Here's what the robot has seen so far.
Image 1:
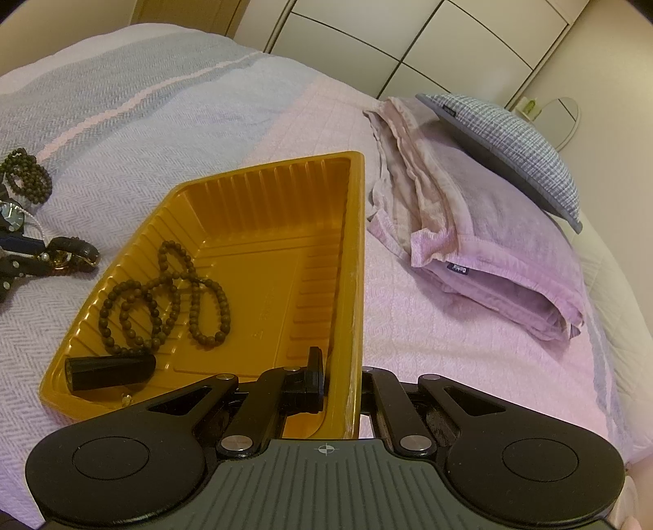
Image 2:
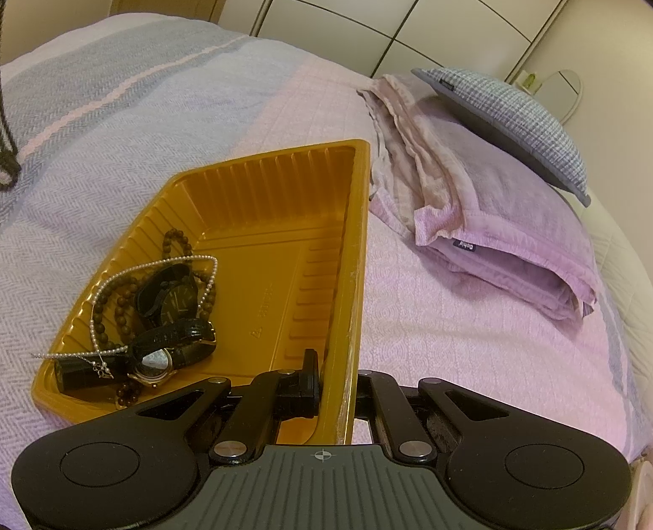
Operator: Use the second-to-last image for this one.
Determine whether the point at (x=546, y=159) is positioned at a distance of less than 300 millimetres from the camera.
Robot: No
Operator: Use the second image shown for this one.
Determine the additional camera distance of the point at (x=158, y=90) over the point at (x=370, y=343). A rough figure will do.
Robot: I'd say 143 millimetres.
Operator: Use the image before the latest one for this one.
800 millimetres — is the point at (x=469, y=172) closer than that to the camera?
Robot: Yes
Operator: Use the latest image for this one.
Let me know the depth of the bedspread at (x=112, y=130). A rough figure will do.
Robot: Maybe 339 millimetres.
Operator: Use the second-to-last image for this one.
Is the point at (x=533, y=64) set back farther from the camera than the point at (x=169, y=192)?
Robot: Yes
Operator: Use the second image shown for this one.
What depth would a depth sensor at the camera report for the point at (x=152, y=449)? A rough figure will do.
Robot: About 49 millimetres.
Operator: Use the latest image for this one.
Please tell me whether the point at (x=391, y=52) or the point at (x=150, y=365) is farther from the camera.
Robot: I think the point at (x=391, y=52).
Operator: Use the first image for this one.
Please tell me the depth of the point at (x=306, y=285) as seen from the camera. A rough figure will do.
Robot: Approximately 231 millimetres.
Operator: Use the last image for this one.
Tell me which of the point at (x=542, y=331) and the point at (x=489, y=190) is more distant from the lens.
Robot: The point at (x=542, y=331) is further.
